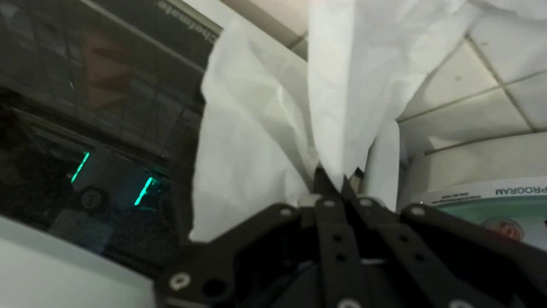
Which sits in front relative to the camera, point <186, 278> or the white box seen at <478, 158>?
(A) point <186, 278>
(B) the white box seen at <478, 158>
A

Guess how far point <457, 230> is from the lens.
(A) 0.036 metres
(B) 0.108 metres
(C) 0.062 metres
B

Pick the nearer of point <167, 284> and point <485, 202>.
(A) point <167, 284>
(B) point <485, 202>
A

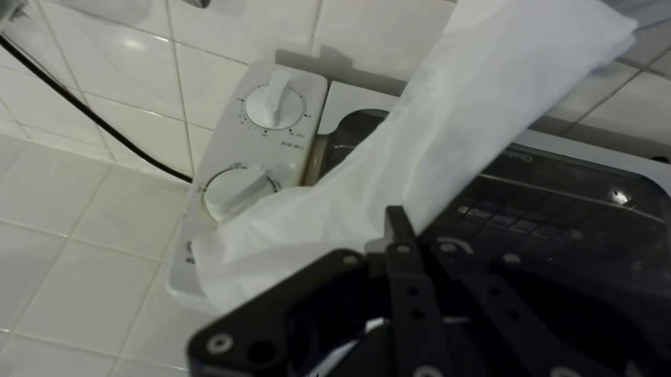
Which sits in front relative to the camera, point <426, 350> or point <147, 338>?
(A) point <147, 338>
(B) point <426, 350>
B

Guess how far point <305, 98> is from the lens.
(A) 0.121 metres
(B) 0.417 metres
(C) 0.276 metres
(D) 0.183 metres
C

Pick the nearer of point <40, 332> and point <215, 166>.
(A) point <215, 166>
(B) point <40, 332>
A

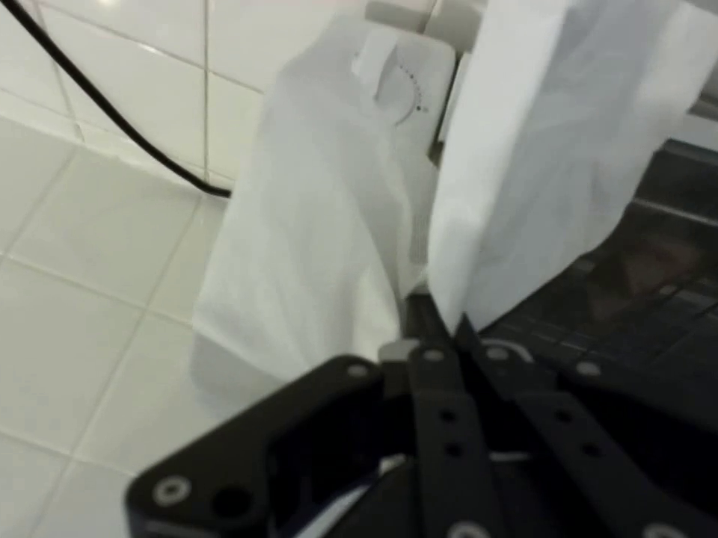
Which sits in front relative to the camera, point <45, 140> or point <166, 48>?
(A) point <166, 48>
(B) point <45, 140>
A

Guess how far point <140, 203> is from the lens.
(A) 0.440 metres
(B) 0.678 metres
A

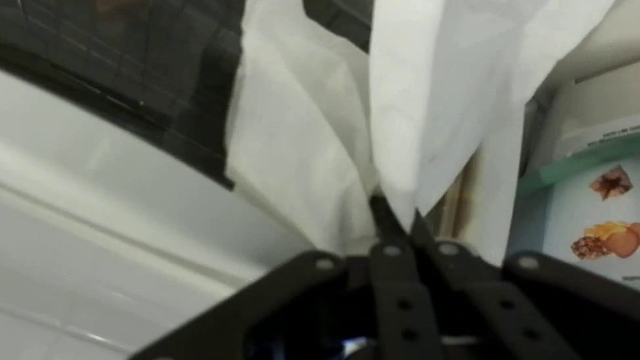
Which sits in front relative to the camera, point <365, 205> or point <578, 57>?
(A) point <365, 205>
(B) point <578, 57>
A

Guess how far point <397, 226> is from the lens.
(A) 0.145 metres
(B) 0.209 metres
A

